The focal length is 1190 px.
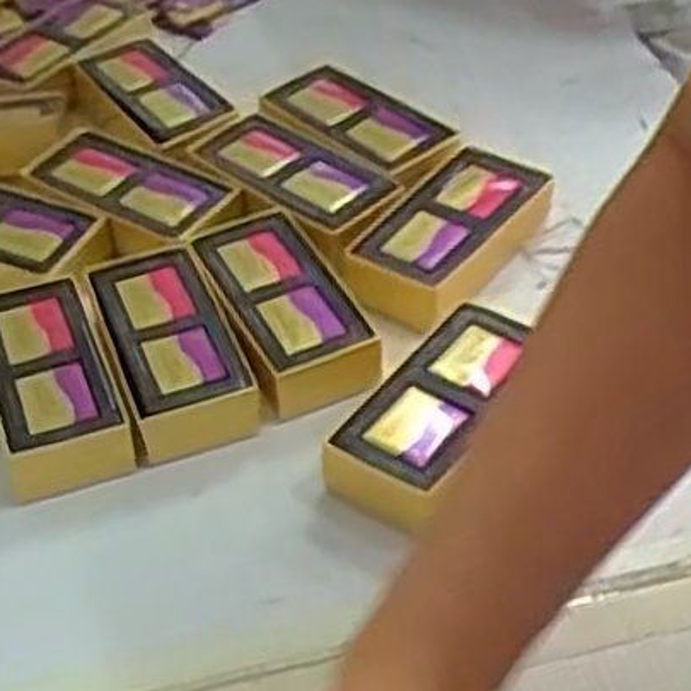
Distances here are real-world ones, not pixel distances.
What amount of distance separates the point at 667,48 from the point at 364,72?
0.407 m

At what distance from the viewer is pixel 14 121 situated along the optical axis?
0.703 metres

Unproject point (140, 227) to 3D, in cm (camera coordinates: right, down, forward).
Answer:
(-10.8, -6.2, 63.1)

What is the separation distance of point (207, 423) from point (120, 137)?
0.229 meters

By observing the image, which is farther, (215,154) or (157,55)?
(157,55)

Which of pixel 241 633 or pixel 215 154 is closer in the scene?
pixel 241 633

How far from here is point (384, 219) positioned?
24.54 inches

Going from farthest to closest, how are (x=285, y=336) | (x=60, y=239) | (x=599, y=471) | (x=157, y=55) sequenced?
(x=157, y=55)
(x=60, y=239)
(x=285, y=336)
(x=599, y=471)

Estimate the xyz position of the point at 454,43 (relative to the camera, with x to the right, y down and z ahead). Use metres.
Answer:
(0.070, -0.197, 0.810)

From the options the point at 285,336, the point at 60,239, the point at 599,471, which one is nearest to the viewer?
the point at 599,471

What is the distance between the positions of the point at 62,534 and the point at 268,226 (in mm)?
201

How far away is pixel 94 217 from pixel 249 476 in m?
0.179

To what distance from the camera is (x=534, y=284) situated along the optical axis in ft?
2.065

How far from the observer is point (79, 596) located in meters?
0.484

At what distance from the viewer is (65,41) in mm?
755

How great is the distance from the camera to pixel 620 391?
333 mm

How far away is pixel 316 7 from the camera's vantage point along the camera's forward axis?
2.735 feet

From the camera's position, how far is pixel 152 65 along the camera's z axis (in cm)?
74.7

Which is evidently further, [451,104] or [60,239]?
[451,104]

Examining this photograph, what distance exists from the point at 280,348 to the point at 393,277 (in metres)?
0.072

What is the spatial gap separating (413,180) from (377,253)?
56mm

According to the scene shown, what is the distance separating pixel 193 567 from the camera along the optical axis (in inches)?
19.48

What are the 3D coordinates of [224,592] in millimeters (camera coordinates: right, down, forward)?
(-50, 102, 485)
